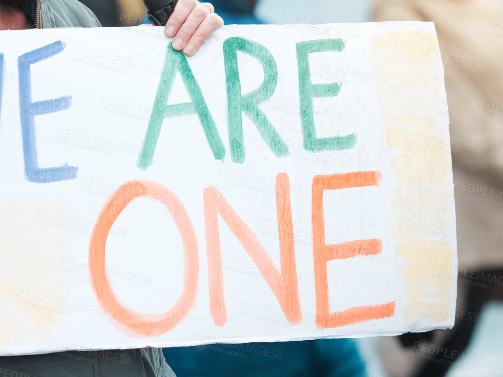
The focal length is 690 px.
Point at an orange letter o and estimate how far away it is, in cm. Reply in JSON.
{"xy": [99, 261], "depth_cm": 85.1}
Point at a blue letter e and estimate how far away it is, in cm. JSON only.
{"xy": [39, 110], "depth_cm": 85.1}
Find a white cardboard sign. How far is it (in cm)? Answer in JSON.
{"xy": [167, 187], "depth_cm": 86.2}
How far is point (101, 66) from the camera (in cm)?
86.7
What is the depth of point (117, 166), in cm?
85.6
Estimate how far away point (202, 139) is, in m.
0.870
